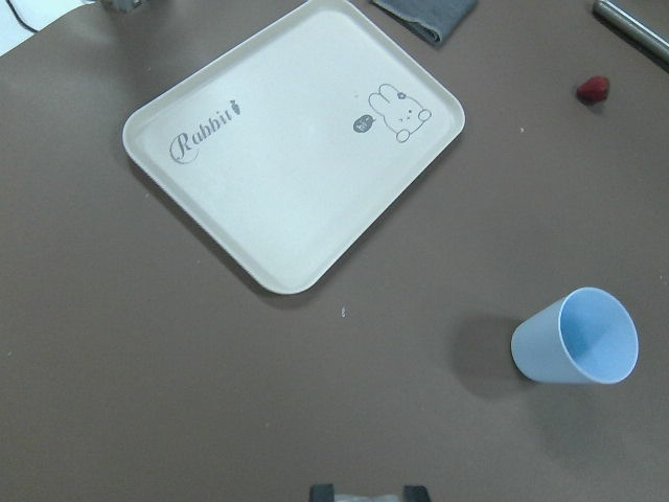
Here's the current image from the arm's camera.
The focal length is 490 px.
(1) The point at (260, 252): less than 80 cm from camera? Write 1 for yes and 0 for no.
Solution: 1
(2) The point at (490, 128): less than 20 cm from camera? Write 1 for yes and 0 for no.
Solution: 0
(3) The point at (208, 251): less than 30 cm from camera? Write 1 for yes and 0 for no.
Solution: 0
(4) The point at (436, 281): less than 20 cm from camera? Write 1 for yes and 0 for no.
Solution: 0
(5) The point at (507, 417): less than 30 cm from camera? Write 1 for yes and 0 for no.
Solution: 0
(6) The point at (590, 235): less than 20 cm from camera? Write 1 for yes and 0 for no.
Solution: 0
